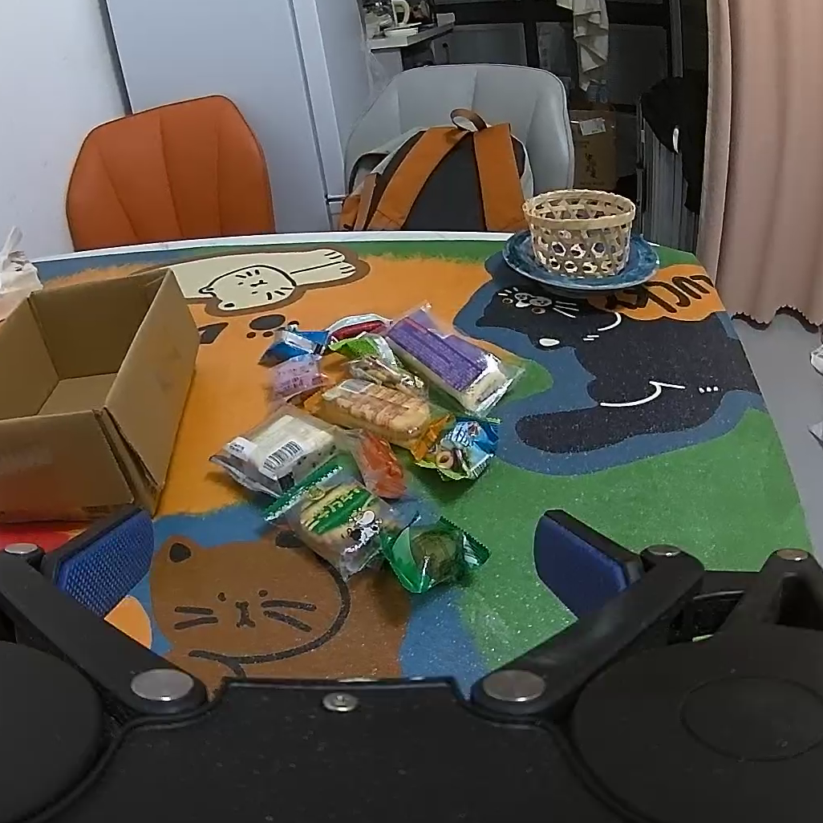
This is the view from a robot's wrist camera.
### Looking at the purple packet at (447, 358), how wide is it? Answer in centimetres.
It's about 4.3 cm across.

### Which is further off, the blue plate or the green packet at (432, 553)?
The more distant is the blue plate.

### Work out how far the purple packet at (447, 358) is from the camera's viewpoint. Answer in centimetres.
It's roughly 45.3 cm from the lens.

